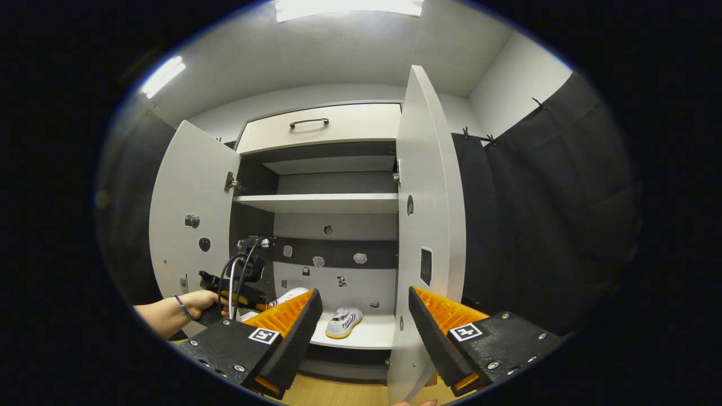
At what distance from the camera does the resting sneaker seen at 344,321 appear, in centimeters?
Approx. 44 cm
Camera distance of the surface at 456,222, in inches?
Approx. 5 in
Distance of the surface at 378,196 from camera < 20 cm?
No
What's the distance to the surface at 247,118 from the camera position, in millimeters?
Approx. 1382 mm
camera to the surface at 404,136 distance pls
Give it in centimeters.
Approx. 29 cm
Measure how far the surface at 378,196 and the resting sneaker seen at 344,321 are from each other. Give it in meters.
Approx. 0.43 m
